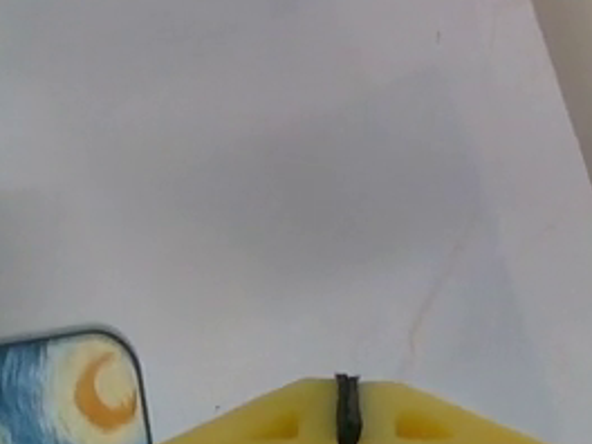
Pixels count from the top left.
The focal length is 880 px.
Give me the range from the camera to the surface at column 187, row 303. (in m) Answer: 0.370m.
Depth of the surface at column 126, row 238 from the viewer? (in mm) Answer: 356mm.
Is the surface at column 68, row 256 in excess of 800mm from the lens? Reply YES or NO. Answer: NO.
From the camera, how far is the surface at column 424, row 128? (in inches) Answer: 20.7in.
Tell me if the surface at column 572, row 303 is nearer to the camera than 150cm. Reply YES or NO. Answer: YES.
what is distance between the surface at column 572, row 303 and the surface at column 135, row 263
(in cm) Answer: 35.1cm.
